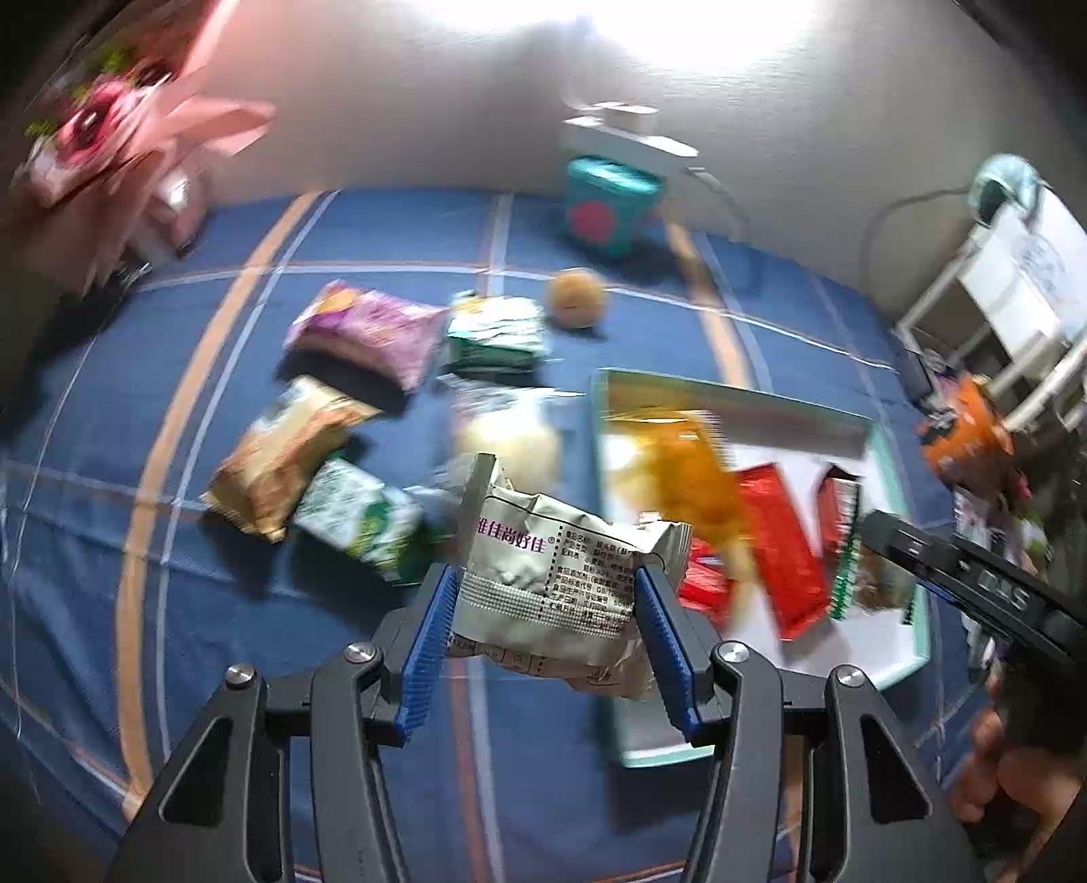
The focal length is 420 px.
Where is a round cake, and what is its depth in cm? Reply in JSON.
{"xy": [575, 299], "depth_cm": 29.9}
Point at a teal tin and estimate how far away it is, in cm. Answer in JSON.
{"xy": [604, 210], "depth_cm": 32.4}
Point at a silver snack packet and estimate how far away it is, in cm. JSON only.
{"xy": [551, 578], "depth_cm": 12.4}
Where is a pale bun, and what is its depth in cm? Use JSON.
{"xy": [509, 441], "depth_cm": 22.7}
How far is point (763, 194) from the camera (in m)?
0.381
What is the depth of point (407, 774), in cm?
17.5
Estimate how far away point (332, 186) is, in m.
0.358
